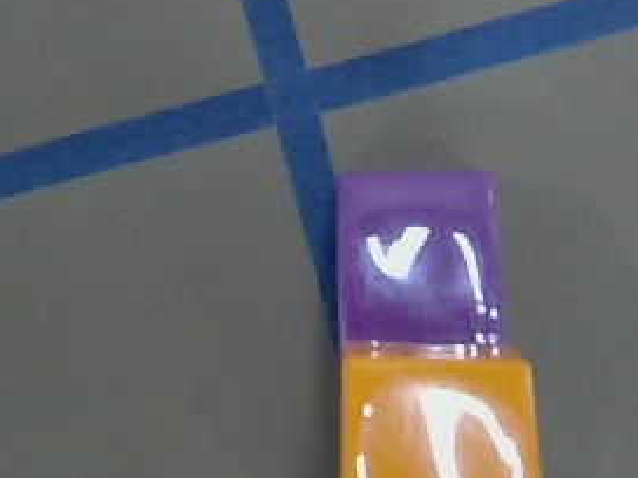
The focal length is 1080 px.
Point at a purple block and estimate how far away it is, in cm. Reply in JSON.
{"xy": [421, 256], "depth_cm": 20.9}
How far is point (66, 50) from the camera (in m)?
0.25
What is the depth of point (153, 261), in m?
0.24
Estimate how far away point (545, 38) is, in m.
0.24
